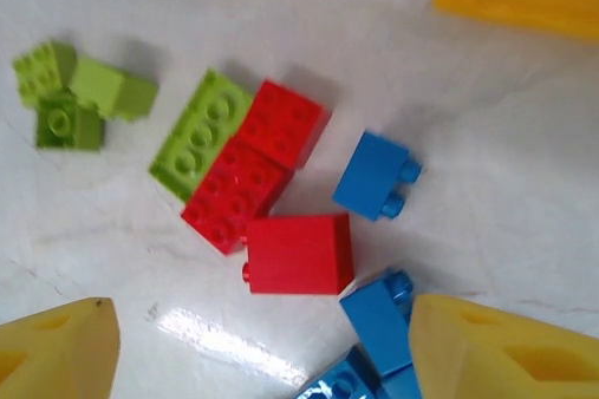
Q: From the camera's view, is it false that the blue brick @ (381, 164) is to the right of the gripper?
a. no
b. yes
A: a
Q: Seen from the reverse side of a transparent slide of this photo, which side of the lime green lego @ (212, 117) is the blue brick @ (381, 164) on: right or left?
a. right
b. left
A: b
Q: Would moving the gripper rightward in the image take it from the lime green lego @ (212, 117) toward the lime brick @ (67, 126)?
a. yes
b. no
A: b
